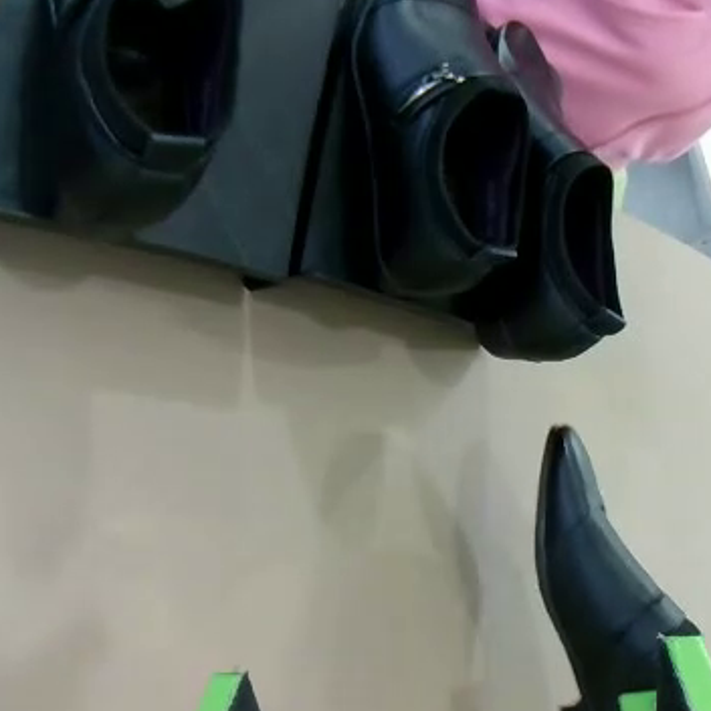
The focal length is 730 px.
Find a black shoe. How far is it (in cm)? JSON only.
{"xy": [611, 611], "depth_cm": 46.9}
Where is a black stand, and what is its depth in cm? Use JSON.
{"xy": [237, 223], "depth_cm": 38.8}
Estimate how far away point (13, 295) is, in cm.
35.5
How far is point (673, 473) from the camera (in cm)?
80.1
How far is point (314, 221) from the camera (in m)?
0.429
